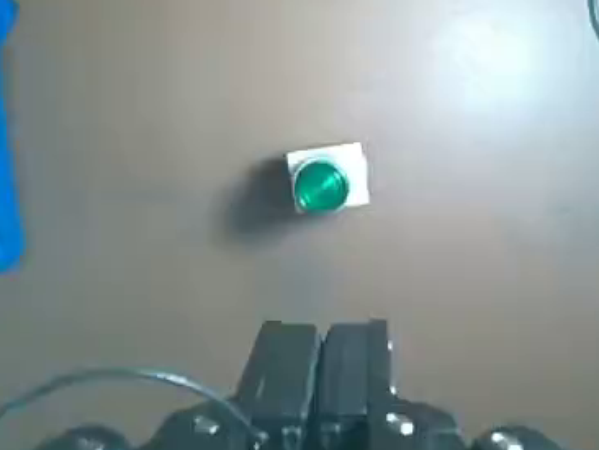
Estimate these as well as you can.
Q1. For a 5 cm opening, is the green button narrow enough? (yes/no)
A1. yes

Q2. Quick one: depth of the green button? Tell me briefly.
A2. Around 27.9 cm.

